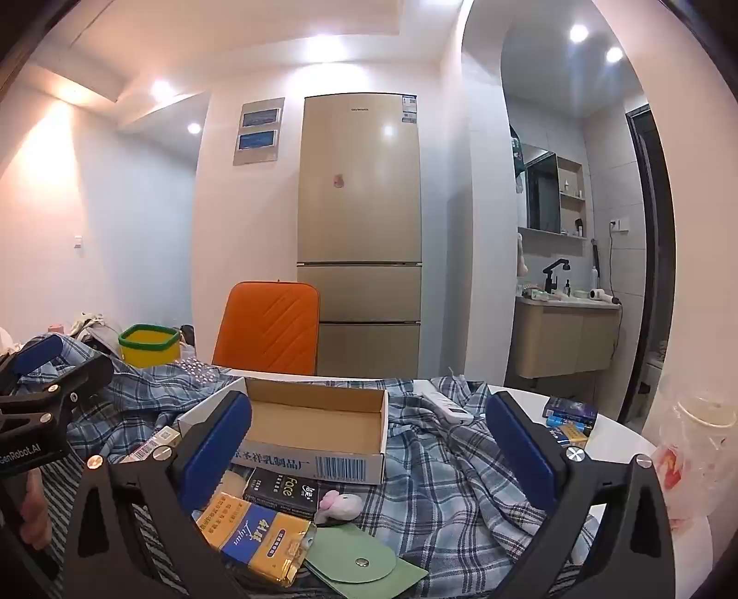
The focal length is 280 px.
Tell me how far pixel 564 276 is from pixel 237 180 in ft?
7.514

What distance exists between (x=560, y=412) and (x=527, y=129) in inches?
80.10

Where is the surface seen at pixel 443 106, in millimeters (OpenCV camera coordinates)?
(485, -1338, 1454)

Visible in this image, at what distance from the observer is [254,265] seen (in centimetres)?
165.8

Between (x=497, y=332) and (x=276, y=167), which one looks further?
(x=276, y=167)

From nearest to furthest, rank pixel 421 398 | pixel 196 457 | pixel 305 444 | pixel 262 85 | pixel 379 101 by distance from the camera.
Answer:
pixel 196 457 < pixel 305 444 < pixel 421 398 < pixel 379 101 < pixel 262 85

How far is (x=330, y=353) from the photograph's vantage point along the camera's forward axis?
3.963ft

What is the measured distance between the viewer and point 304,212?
1118 millimetres

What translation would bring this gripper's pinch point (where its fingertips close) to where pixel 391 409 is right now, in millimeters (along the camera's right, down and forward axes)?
(35, 121, 303)

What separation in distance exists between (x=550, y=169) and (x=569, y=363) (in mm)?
1283

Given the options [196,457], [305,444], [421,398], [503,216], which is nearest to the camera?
[196,457]

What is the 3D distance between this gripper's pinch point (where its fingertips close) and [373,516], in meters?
0.173

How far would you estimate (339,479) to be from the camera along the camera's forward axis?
0.810 feet

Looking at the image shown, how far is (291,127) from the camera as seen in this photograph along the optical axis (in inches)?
59.55

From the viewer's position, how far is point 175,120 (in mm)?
1797

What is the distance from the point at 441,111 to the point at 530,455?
2.029m

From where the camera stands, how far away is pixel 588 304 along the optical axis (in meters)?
1.221

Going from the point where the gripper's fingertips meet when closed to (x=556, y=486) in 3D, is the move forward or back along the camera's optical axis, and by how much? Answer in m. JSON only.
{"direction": "back", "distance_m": 0.078}

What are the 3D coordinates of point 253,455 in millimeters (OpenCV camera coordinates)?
(-121, 151, 251)

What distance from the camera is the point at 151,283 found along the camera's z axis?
2.538m

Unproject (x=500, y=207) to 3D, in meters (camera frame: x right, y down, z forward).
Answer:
(0.623, -0.491, 1.179)

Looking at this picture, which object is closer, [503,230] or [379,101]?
[379,101]

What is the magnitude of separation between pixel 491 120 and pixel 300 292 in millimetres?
1275

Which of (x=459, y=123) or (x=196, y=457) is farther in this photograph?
(x=459, y=123)

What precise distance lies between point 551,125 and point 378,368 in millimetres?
2159

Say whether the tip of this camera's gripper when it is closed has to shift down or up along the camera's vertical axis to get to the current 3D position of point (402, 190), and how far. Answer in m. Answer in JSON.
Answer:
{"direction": "up", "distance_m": 0.539}

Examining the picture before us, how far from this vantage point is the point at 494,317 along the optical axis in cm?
125.6
